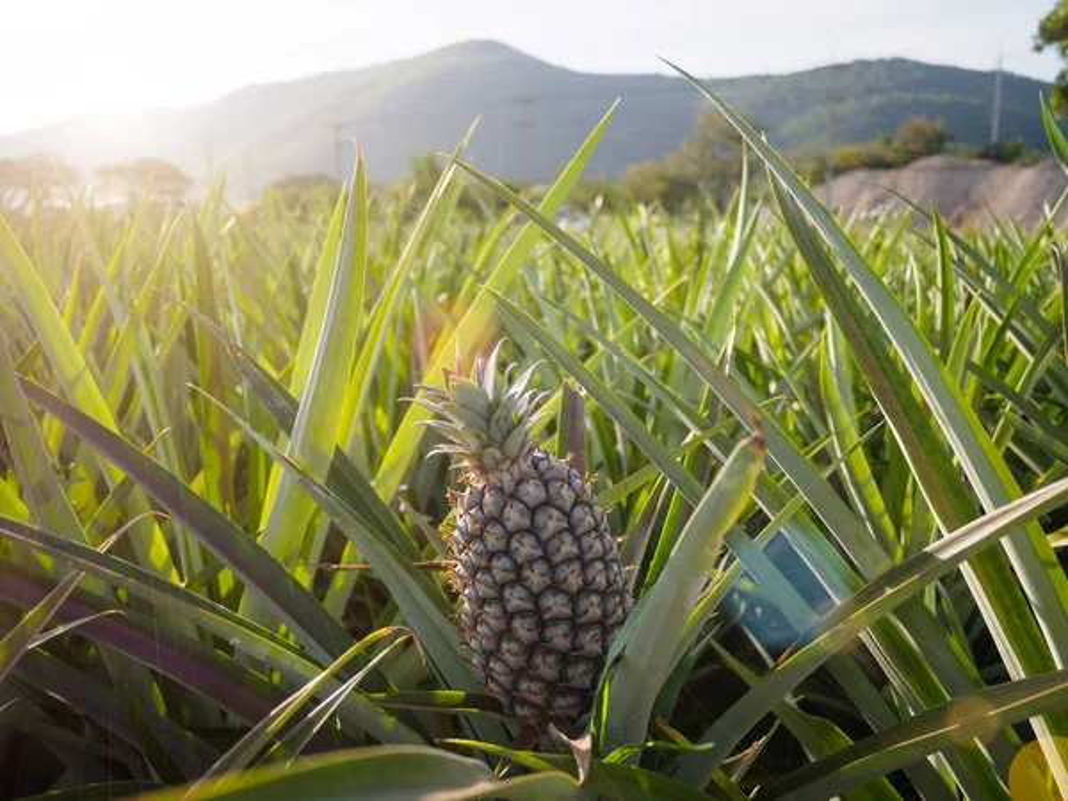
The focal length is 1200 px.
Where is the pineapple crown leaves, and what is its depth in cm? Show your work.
Location: (483, 413)
Endpoints: (420, 424), (540, 406)
Size in pixels = √((540 - 420)² + (424 - 406)²) = 121 px
Actual size ≈ 8.3 cm
Distance = focal length · actual size / size in pixels = 1200 · 8.3 / 121 = 82.3 cm
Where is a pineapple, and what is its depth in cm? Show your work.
Location: (527, 552)
Endpoints: (477, 356), (570, 727)
Size in pixels = √((570 - 477)² + (727 - 356)²) = 382 px
Actual size ≈ 26.3 cm
Distance = focal length · actual size / size in pixels = 1200 · 26.3 / 382 = 82.6 cm
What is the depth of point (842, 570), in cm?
82.3
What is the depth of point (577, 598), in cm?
82.6
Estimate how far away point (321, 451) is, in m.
0.836
